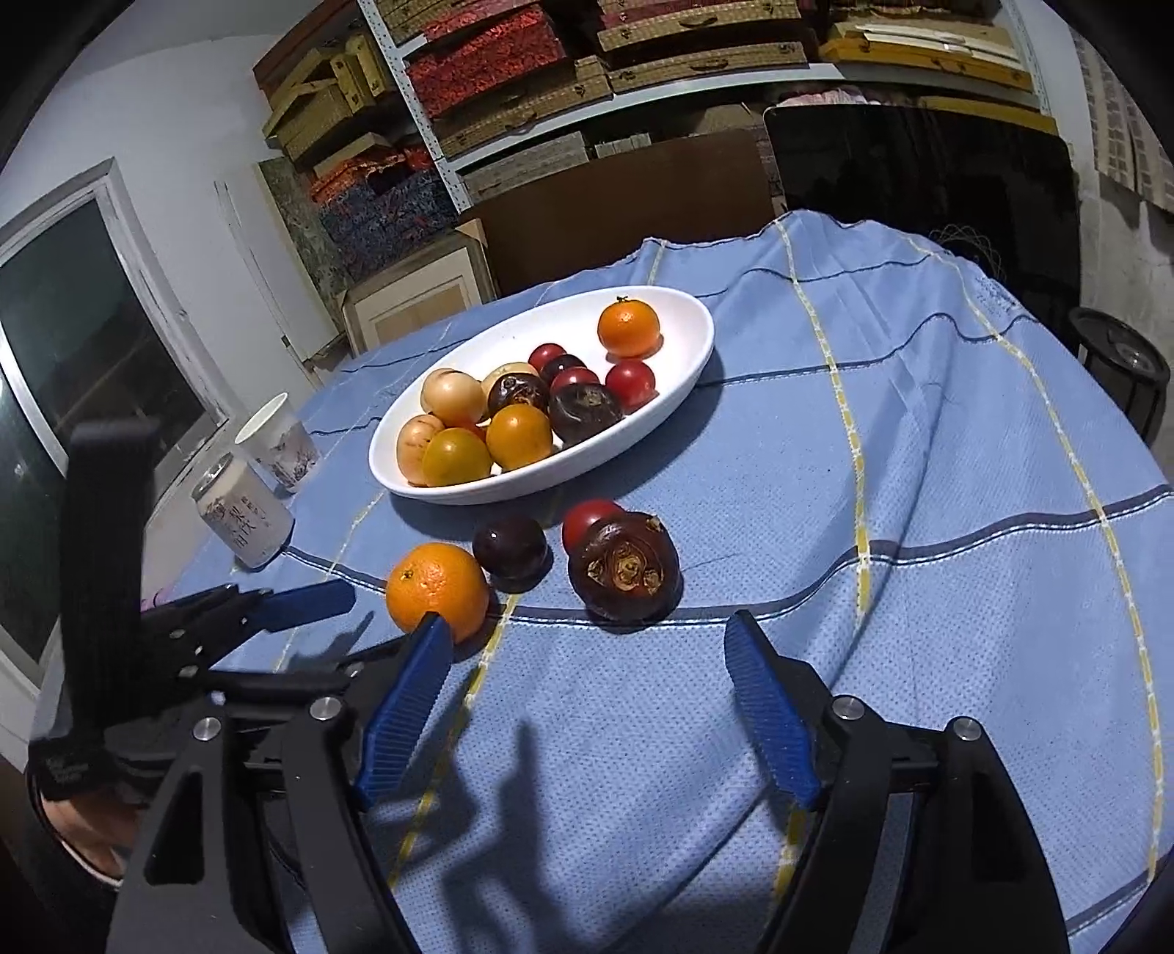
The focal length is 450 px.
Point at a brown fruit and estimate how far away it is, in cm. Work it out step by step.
Location: (623, 569)
Opposite edges: (613, 513), (635, 625)
Span in the image = √((635 - 613)² + (625 - 513)²) = 114 px
Actual span ≈ 4.3 cm
Depth = focal length · actual span / span in the image = 450 · 4.3 / 114 = 17.0 cm
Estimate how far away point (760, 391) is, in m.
0.252
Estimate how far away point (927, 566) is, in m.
0.139
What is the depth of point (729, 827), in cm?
9.8
